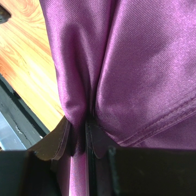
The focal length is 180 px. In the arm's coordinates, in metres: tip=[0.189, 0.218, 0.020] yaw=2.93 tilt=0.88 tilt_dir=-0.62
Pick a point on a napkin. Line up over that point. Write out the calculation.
Napkin: at (172, 61)
Spot straight below the gripper: (87, 111)
Error right in the image ≈ 0.059 m
Error up in the image ≈ 0.064 m
Image right, in the arm's axes = (cos(yaw), sin(yaw)) = (cos(2.93), sin(2.93)) = (-0.978, 0.210)
Image up, in the arm's axes = (-sin(yaw), cos(yaw)) = (-0.210, -0.978)
Move = error right × image right + error up × image up = 0.059 × (-0.978, 0.210) + 0.064 × (-0.210, -0.978) = (-0.071, -0.050) m
Goal = tip + move = (0.189, 0.218) + (-0.071, -0.050) = (0.118, 0.168) m
Length of the move = √((-0.071)² + (-0.050)²) = 0.087 m
Lined up to begin with (within 0.02 m)? 0.087 ≥ 0.02, so no
